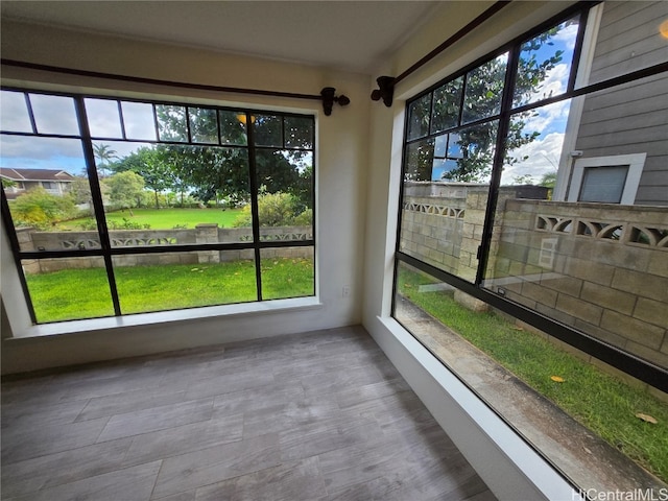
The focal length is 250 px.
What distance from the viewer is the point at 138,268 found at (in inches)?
90.8

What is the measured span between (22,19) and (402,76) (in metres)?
2.50

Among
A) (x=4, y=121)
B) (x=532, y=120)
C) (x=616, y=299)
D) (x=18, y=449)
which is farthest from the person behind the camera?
(x=4, y=121)

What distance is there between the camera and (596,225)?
41.1 inches

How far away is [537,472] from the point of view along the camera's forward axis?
43.4 inches

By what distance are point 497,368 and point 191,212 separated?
2703 mm

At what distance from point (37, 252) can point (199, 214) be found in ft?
4.12

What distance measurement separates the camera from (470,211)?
5.28ft

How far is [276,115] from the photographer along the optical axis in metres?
2.32

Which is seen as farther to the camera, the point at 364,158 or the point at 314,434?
the point at 364,158

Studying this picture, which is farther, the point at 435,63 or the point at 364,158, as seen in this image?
the point at 364,158

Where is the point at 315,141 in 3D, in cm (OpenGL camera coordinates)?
(-18, 105, -241)

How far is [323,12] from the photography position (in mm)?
1485

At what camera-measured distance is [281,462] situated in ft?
4.57

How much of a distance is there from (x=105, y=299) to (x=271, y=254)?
4.96 feet

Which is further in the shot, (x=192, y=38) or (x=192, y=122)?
(x=192, y=122)

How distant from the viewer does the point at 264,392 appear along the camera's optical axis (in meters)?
1.87

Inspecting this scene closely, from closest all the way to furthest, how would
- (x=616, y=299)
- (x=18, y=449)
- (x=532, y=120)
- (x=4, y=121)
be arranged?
(x=616, y=299)
(x=532, y=120)
(x=18, y=449)
(x=4, y=121)

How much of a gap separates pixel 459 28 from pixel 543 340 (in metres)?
1.75

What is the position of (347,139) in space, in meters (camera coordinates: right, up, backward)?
(0.12, 1.05, -2.37)

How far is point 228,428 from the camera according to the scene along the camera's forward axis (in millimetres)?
1592

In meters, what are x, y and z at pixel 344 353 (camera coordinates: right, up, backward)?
(0.10, -0.95, -2.33)

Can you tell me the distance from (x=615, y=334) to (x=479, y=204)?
33.2 inches
